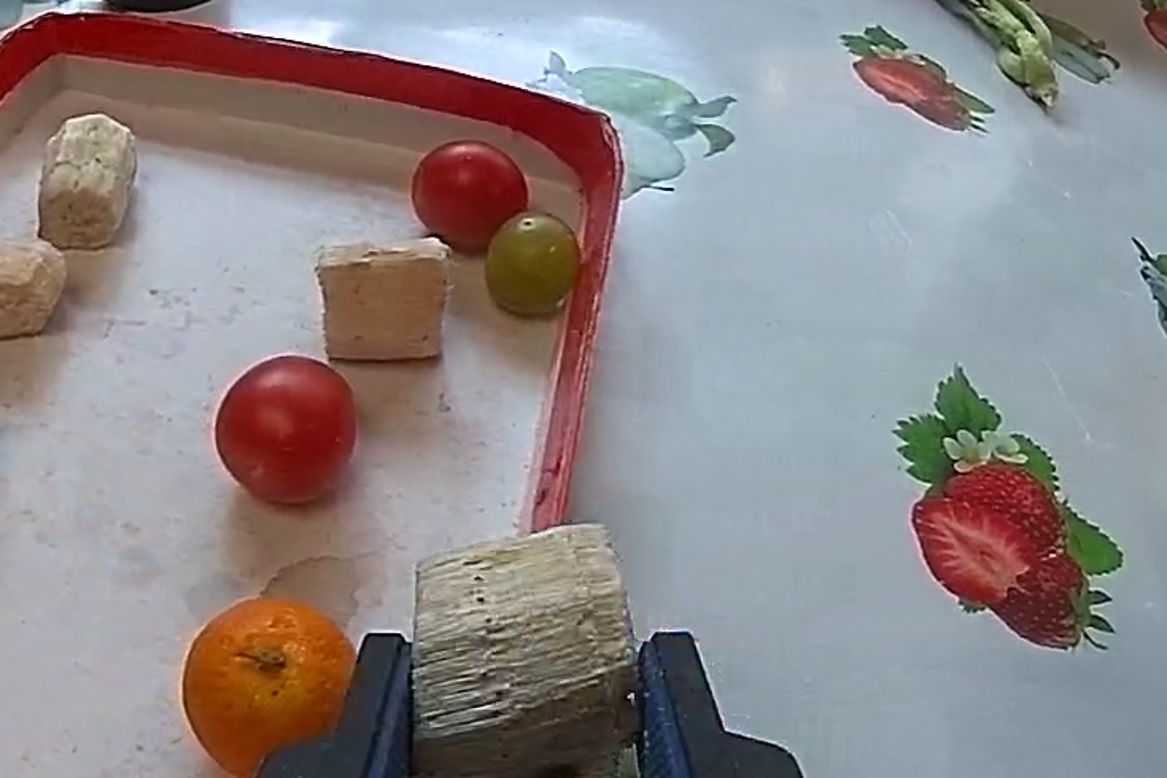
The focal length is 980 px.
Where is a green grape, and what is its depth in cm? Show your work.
Location: (533, 266)
Edges: (532, 212), (532, 315)
Size in pixels = 315 - 212 = 103 px
Physical size ≈ 2.8 cm
Distance from the camera = focal length · physical size / size in pixels = 980 · 2.8 / 103 = 26.6 cm
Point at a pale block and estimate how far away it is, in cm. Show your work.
Location: (523, 640)
Edges: (413, 666), (634, 660)
Size in pixels = √((634 - 413)² + (666 - 660)²) = 221 px
Physical size ≈ 2.7 cm
Distance from the camera = focal length · physical size / size in pixels = 980 · 2.7 / 221 = 12.0 cm
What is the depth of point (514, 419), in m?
0.250
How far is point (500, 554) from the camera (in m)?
0.128
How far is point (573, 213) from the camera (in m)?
0.305
